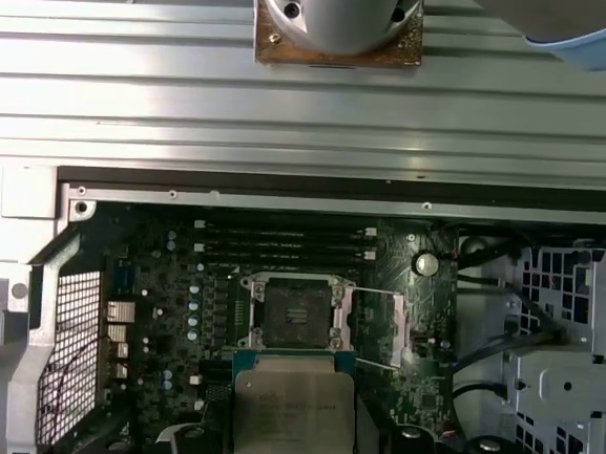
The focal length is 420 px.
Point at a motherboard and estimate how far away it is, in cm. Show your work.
Position in the image: (203, 283)
Opposite edges: (106, 322), (454, 329)
Size in pixels = sqrt((454 - 106)^2 + (329 - 322)^2) = 348 px
Actual size: about 30.3 cm
Depth = focal length * actual size / size in pixels = 420 * 30.3 / 348 = 36.6 cm
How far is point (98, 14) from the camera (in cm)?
40.1
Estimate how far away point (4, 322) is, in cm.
35.0
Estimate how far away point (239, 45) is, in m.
0.400
